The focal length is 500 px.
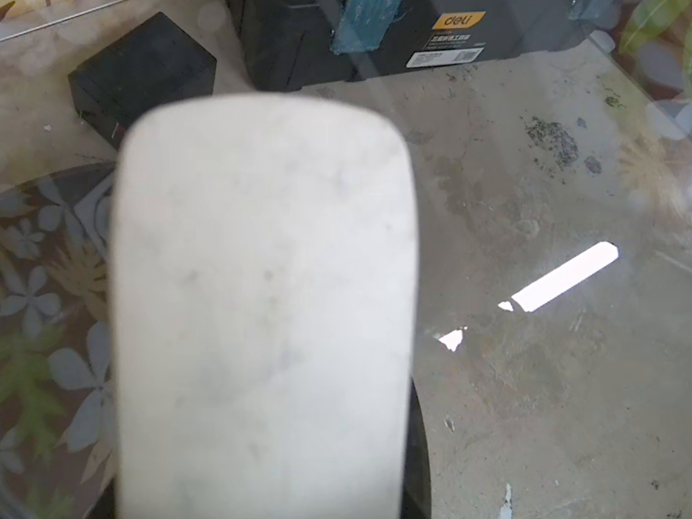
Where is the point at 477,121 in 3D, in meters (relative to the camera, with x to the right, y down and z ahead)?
(0.128, -0.133, 0.522)

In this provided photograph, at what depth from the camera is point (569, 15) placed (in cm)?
53.1

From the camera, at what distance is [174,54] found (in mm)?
382

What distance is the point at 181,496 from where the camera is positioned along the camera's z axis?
0.218ft

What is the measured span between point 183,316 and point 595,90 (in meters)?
0.635

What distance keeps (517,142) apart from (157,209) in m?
0.517

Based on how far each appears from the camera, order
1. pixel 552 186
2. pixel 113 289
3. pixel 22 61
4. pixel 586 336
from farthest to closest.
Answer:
pixel 552 186, pixel 586 336, pixel 22 61, pixel 113 289

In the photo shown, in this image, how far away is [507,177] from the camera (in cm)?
50.8

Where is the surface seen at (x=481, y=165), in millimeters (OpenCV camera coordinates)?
(126, -87, 503)

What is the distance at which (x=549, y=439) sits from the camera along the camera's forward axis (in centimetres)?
42.3

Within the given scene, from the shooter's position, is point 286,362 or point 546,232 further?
point 546,232

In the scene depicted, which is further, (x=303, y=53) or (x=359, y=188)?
(x=303, y=53)

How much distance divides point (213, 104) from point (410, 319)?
37mm

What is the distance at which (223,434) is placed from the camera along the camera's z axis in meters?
0.066

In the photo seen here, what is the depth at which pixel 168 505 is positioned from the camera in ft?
0.218

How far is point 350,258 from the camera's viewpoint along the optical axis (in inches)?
2.63

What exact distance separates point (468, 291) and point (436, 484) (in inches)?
5.69

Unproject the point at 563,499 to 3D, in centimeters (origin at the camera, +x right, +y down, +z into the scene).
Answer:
(15.1, 15.9, 41.0)

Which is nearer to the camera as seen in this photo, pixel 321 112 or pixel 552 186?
pixel 321 112

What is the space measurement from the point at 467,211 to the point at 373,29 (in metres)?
0.177

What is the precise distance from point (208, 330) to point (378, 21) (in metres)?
0.379

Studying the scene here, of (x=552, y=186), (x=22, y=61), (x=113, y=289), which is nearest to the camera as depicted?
(x=113, y=289)

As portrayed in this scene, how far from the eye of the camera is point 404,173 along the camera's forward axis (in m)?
0.068
